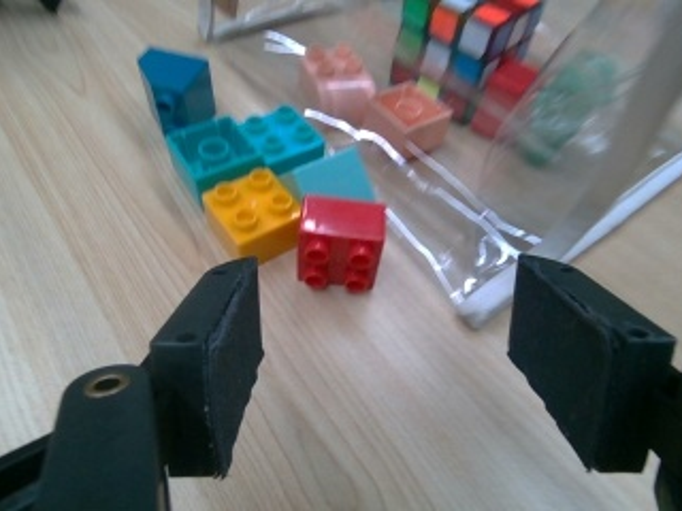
<question>How far does the surface at x=429, y=488 lie from the point of view of this shot (cm)? A rough figure will do.</question>
<answer>About 15 cm from the camera.</answer>
<question>Would you say the surface at x=476, y=201 lies more than 11 cm from where the camera is? True or false?</question>
<answer>true</answer>
<question>Is the surface at x=60, y=222 at less than 39 cm from the camera? True or false?</question>
<answer>true</answer>
<question>Depth ordering question: the surface at x=465, y=186 in front of the surface at x=440, y=314 relative to the camera? True or false?</question>
<answer>false</answer>
<question>Estimate the camera's range to the surface at x=636, y=231. Answer in cm. A rough figure will do.</question>
<answer>It's roughly 22 cm from the lens.</answer>
<question>Tell me how far it is between the surface at x=429, y=488 and the surface at x=60, y=222. Answer in cm. A rough figure will do.</question>
<answer>About 18 cm apart.</answer>
<question>Could you estimate how far the surface at x=126, y=45 is from the camera (cm)? A rough figure will do.</question>
<answer>The depth is 29 cm.</answer>
